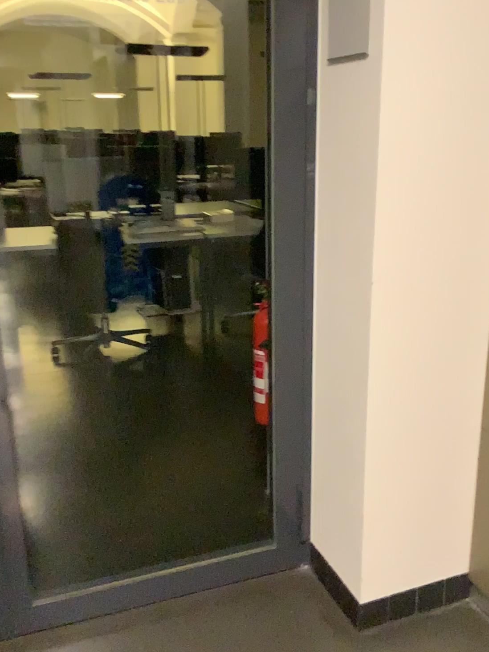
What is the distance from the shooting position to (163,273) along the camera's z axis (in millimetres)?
4845

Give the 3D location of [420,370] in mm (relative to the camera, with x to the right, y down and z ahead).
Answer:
(480, 122, 1921)

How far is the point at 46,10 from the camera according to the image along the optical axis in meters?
1.71

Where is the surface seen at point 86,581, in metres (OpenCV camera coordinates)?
(-0.50, 0.80, 2.21)

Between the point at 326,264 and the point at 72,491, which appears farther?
the point at 72,491

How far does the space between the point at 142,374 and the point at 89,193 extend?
1520mm

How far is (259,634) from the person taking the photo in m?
2.05

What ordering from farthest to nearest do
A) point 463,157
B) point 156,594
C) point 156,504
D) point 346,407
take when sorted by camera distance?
point 156,504 → point 156,594 → point 346,407 → point 463,157

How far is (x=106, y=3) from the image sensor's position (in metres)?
1.73

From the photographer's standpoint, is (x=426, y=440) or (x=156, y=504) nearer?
(x=426, y=440)

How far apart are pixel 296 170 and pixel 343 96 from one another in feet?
0.99

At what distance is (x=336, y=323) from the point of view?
1980 millimetres

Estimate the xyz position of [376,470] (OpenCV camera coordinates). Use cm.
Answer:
(37, 40, 196)

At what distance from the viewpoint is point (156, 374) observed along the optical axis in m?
4.08

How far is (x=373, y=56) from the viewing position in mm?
1664

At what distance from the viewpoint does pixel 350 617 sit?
207 cm

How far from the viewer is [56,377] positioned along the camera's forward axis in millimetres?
4099

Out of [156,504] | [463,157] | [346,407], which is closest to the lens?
[463,157]

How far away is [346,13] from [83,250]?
114 inches

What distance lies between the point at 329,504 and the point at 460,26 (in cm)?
137

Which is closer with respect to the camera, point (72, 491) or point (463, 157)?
point (463, 157)

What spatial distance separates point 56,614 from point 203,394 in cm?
182

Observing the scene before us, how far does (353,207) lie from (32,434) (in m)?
2.19
